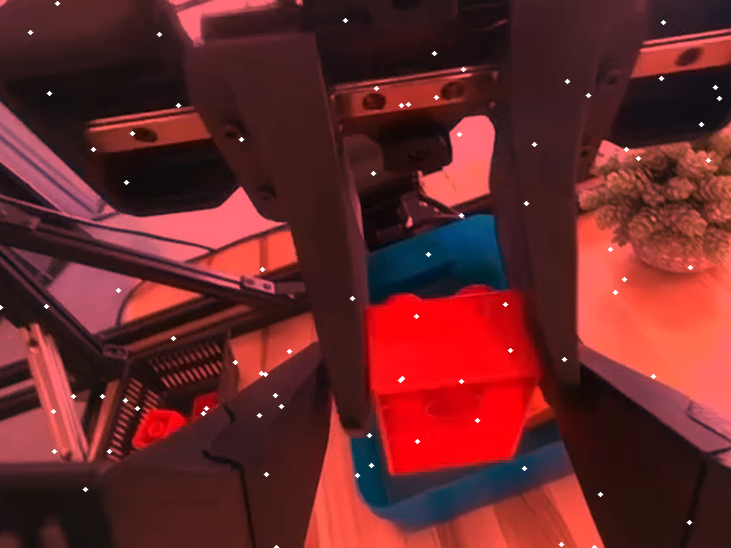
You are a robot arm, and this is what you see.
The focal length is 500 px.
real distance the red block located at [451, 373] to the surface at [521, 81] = 5.7 cm
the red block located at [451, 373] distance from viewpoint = 9.7 cm
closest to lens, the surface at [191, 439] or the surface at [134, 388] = The surface at [191, 439]
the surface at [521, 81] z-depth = 8.9 cm
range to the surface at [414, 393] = 9.8 cm
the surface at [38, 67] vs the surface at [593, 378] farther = The surface at [38, 67]
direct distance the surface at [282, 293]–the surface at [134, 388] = 17.5 cm
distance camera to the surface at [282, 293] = 55.6 cm
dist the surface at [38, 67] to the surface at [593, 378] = 13.2 cm
